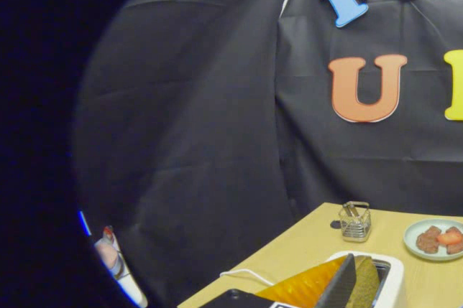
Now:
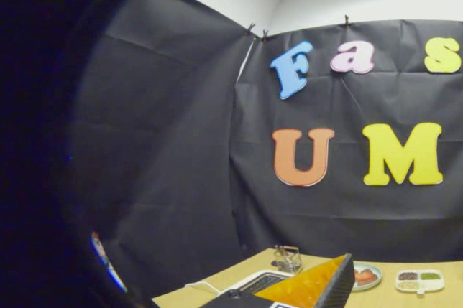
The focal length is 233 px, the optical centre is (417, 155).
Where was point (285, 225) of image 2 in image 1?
[344, 172]
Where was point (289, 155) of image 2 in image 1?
[350, 87]
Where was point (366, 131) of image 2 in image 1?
[448, 57]
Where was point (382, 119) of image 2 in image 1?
out of view
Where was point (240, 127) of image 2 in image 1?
[287, 61]
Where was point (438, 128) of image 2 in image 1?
out of view
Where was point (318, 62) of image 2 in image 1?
out of view
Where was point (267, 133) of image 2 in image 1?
[321, 64]
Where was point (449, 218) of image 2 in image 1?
out of view
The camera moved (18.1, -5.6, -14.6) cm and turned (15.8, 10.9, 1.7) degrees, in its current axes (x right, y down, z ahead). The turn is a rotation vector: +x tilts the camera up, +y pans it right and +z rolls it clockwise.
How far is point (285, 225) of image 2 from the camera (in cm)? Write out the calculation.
Same point in image 1: (344, 172)
Lens distortion: too large to triangulate
Depth by eye ≈ 91.7 cm
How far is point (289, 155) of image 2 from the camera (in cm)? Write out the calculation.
Same point in image 1: (350, 87)
Lens distortion: too large to triangulate
Depth by eye ≈ 98.3 cm
